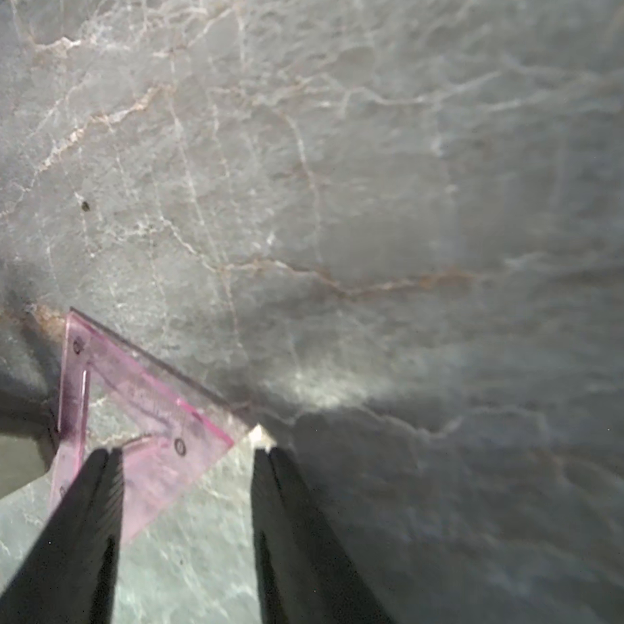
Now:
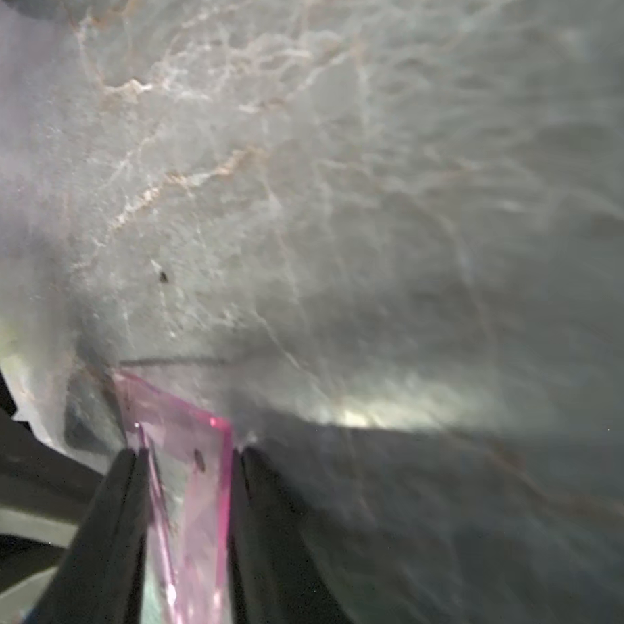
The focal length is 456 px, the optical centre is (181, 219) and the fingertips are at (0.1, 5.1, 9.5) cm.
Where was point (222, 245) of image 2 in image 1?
[137, 168]
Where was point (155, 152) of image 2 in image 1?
[81, 98]
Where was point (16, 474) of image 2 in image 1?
out of view
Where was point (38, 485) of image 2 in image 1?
out of view
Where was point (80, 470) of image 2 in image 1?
[3, 395]
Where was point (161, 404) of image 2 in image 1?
[80, 321]
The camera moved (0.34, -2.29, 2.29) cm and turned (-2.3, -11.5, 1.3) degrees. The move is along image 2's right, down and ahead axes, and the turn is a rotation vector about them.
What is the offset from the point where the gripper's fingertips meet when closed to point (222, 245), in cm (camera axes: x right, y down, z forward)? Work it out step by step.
Match in image 1: (137, 168)
Lens distortion: small
Without the rotation = (137, 168) rotated by (2.3, 11.5, -1.3) degrees = (227, 149)
Shift in y = 149 - 245 = -96 px
Pixels from centre = 149 - 219 = -70 px
Depth = (focal length * move down - pixels from centre * move ahead) / shift = (456 * (-2.29) - (-70) * 2.29) / (-96) = (-1044.24 - (-160.3)) / (-96) = -883.94 / (-96) = 9.2 cm
Right of the camera = (x - centre x) * depth / focal length = (222 - 181) * 9.2 / 456 = 0.8 cm
Down from the camera = (y - centre y) * depth / focal length = (245 - 219) * 9.2 / 456 = 0.5 cm
From the fingertips = (right, down, depth) - fingertips = (0.8, 0.5, 9.2) - (0.1, 5.1, 9.5) = (0.7, -4.6, -0.3) cm
Would the fingertips close on that exact spot? no
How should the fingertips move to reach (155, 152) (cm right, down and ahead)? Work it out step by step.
Match in image 1: (81, 98)
Lens distortion: small
Without the rotation = (81, 98) rotated by (2.3, 11.5, -1.3) degrees = (171, 83)
Shift in y = 83 - 152 = -69 px
Pixels from centre = 83 - 219 = -136 px
Depth = (focal length * move down - pixels from centre * move ahead) / shift = (456 * (-2.29) - (-136) * 2.29) / (-69) = (-1044.24 - (-311.44)) / (-69) = -732.8 / (-69) = 10.6 cm
Right of the camera = (x - centre x) * depth / focal length = (155 - 181) * 10.6 / 456 = -0.6 cm
Down from the camera = (y - centre y) * depth / focal length = (152 - 219) * 10.6 / 456 = -1.6 cm
From the fingertips = (right, down, depth) - fingertips = (-0.6, -1.6, 10.6) - (0.1, 5.1, 9.5) = (-0.7, -6.7, 1.1) cm
Would the fingertips close on that exact spot? no
